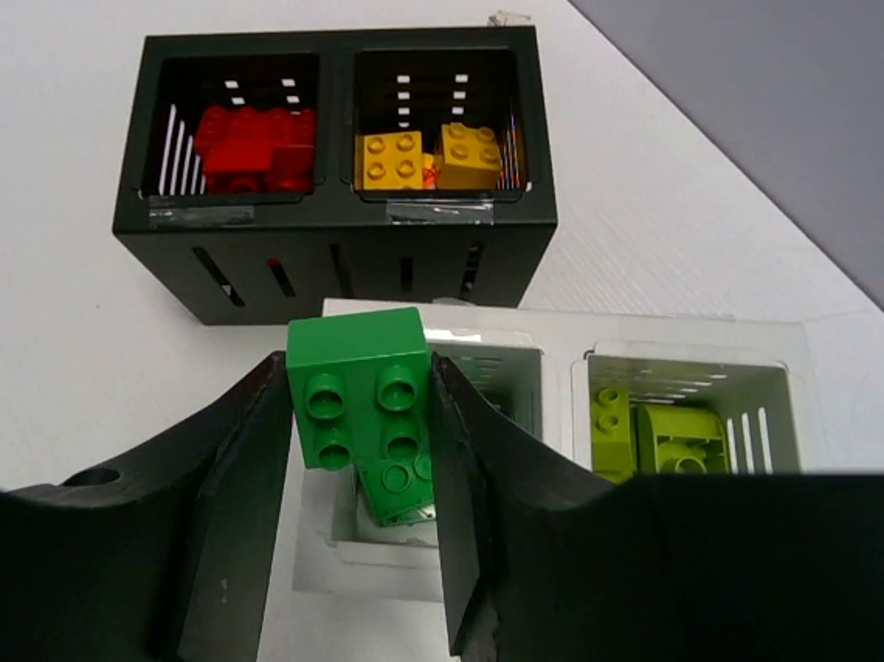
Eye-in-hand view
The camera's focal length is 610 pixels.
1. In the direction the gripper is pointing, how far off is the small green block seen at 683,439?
roughly 43 mm
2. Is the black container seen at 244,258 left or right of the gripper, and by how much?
left by 61 mm
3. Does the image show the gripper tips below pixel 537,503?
no
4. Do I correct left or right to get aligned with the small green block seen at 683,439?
right
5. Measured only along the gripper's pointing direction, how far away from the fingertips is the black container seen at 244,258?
roughly 110 mm
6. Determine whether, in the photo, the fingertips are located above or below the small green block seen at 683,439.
above
